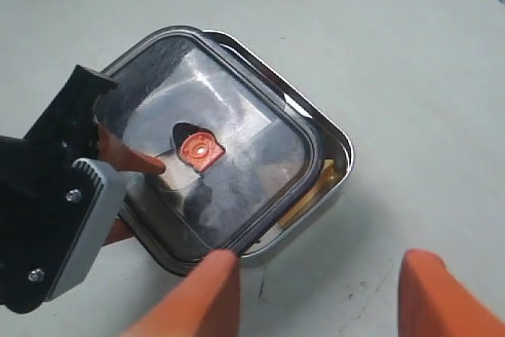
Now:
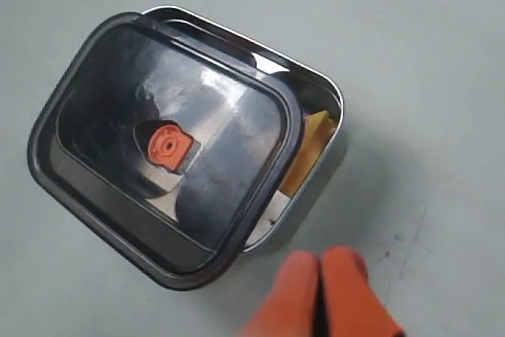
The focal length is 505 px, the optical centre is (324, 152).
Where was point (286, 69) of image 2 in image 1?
[310, 115]
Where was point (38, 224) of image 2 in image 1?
hidden
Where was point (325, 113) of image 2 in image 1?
[331, 162]
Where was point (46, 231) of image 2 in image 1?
hidden
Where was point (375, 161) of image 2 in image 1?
[359, 215]
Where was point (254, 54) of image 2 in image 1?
[284, 94]
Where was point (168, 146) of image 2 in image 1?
[199, 150]
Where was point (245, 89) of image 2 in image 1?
[279, 122]
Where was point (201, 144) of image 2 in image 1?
[229, 156]
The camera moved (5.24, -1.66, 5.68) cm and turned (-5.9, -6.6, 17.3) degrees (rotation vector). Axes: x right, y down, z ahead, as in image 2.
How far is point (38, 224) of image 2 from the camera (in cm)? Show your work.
Same point in image 1: hidden, so can't triangulate
Depth by eye ~ 45.6 cm
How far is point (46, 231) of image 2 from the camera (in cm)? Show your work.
Same point in image 1: hidden, so can't triangulate
Depth by eye ~ 45.1 cm
